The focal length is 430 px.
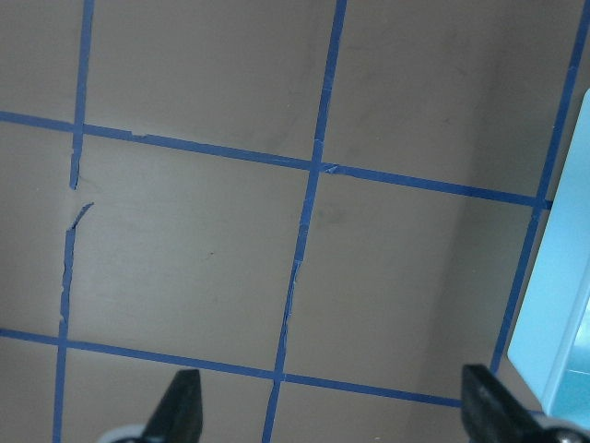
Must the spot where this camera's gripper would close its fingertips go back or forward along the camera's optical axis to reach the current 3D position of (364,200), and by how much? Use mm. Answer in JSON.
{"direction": "forward", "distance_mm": 291}

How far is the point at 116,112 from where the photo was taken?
1.436ft

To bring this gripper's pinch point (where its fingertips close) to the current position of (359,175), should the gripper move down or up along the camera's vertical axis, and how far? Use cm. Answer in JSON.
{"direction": "up", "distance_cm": 10.5}

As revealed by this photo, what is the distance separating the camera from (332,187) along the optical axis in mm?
449

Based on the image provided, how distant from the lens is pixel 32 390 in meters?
0.496

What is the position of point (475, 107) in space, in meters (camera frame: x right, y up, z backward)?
(0.180, 0.115, -0.433)

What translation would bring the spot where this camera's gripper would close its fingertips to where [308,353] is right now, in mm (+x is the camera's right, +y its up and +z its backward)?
(1, -92, -324)

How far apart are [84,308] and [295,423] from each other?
27.3 cm

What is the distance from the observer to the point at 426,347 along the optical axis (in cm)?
48.1

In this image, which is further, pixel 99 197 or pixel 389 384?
pixel 389 384

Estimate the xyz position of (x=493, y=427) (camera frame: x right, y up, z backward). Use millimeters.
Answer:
(56, -58, -121)

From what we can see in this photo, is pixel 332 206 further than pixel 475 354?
No

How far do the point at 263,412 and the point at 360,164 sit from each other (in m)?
0.304

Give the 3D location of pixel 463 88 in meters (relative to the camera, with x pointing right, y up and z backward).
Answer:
(0.167, 0.134, -0.429)

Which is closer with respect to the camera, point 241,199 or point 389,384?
point 241,199

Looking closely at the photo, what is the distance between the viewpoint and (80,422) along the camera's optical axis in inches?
19.82

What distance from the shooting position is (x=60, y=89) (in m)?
0.434

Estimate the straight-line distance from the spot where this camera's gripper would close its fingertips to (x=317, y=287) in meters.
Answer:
0.310

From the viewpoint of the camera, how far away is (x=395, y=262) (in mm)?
463

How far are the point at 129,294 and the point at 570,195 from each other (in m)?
0.468

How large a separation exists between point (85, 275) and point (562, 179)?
516 millimetres

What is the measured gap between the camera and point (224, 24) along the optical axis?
42.1 centimetres

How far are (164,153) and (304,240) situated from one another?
0.565 feet

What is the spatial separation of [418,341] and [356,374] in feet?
0.263

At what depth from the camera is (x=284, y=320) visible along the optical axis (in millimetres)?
477
